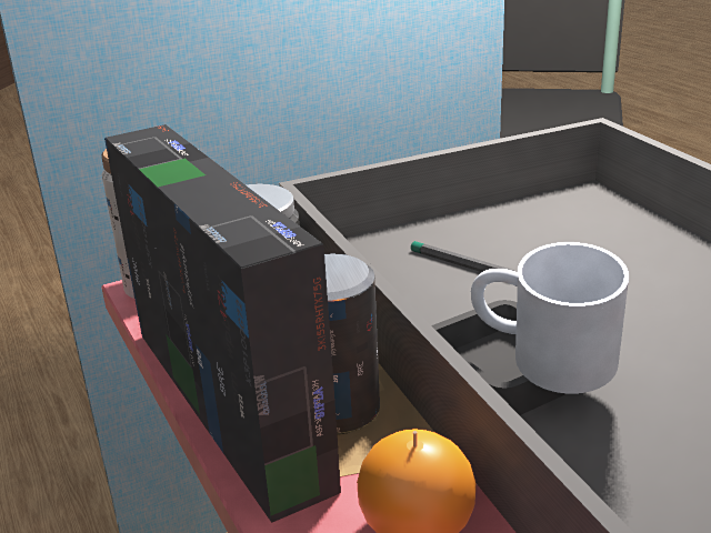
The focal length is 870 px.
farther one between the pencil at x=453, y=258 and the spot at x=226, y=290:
the pencil at x=453, y=258
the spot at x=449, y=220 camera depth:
96.5 cm
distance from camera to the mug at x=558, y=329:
59.9 cm
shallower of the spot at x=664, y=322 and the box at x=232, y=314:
the box at x=232, y=314
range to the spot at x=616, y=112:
188.8 cm
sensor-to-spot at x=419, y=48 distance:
126.8 cm
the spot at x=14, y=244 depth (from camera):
252.3 cm
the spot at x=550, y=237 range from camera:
91.7 cm
